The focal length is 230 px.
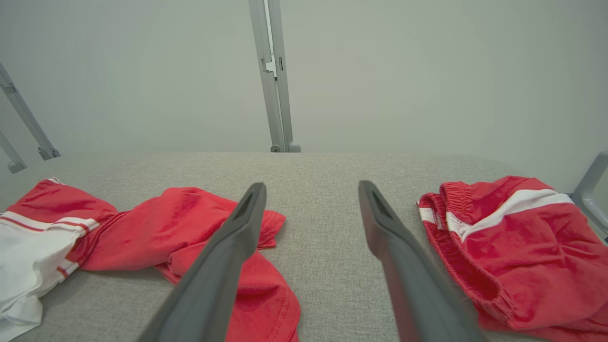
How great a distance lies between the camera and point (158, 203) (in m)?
0.246

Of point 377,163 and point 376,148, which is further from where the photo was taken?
point 376,148

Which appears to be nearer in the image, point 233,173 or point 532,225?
point 532,225

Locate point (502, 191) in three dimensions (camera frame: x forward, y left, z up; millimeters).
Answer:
(240, -210, -22)

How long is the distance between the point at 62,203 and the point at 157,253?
21.0cm

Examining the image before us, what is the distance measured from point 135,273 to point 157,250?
2.52 inches

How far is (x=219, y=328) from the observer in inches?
2.46

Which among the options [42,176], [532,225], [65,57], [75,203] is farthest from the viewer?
[65,57]

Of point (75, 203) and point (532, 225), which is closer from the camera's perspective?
point (532, 225)

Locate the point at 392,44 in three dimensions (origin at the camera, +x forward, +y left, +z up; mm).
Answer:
(589, -228, 319)

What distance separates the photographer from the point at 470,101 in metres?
0.626

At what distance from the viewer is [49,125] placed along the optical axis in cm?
88.2

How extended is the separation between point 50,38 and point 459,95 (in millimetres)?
1248

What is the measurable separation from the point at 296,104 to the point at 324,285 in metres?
0.586

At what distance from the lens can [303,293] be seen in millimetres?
211

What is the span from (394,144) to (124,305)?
716mm

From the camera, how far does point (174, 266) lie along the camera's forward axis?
0.195m

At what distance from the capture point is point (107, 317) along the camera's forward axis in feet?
0.669

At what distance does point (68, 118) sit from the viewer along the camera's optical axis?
0.851 meters

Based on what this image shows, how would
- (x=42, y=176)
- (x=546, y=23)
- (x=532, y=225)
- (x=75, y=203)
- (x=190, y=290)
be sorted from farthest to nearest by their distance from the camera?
(x=546, y=23) > (x=42, y=176) > (x=75, y=203) > (x=532, y=225) > (x=190, y=290)

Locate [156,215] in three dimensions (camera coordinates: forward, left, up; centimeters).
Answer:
(23.1, 14.4, -4.5)

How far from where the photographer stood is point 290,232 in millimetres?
271

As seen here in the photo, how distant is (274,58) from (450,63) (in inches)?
18.24
